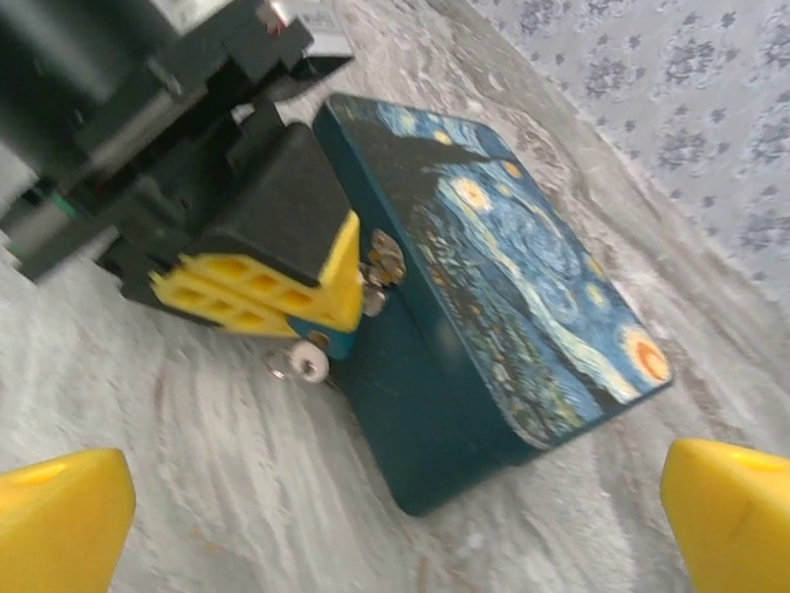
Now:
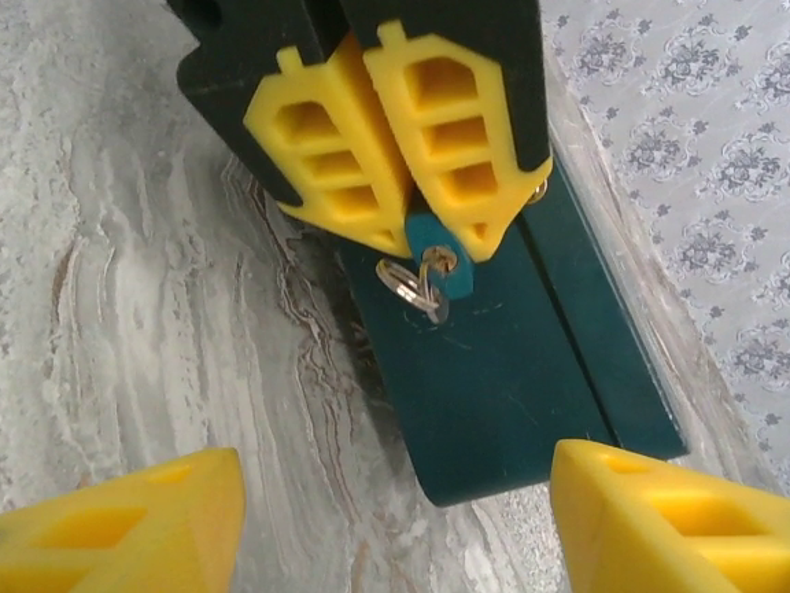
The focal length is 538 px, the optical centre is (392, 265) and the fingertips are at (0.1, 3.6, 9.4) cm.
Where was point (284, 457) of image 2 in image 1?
[344, 497]
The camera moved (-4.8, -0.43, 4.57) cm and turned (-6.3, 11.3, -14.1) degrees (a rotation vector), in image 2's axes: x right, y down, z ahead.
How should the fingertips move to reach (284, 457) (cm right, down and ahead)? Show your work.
Match in image 1: (344, 497)
Lens distortion: small
With the camera's turn undone = (344, 497) rotated by (6.3, -11.3, 14.1) degrees = (189, 408)
Parallax in x = 189 - 284 = -95 px
Pixels from centre = 189 - 392 = -203 px
Depth = (focal length * move right - pixels from centre * move ahead) / parallax = (538 * (-4.8) - (-203) * 4.57) / (-95) = (-2582.4 - (-927.71)) / (-95) = -1654.69 / (-95) = 17.4 cm
Right of the camera = (x - centre x) * depth / focal length = (284 - 392) * 17.4 / 538 = -3.5 cm
Down from the camera = (y - centre y) * depth / focal length = (457 - 265) * 17.4 / 538 = 6.2 cm
Offset = (right, down, depth) - fingertips = (-3.5, 6.2, 17.4) - (0.1, 3.6, 9.4) = (-3.6, 2.6, 8.0) cm
Would the fingertips close on that exact spot? no
